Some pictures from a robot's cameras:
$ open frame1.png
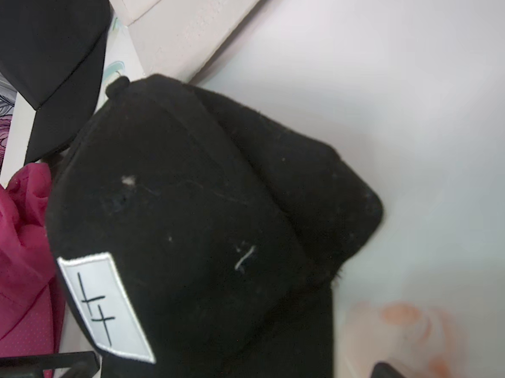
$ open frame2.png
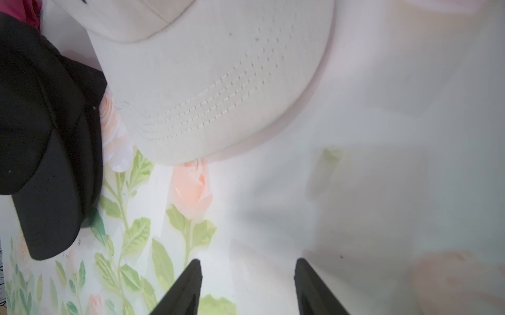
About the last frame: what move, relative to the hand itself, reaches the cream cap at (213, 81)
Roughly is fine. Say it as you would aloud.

Left two centimetres; up eight centimetres; forward five centimetres.

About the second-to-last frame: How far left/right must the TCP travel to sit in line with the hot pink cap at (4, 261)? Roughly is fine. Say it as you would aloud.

Left nineteen centimetres.

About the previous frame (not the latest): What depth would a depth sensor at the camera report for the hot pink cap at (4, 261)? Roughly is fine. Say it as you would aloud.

Twenty-four centimetres.

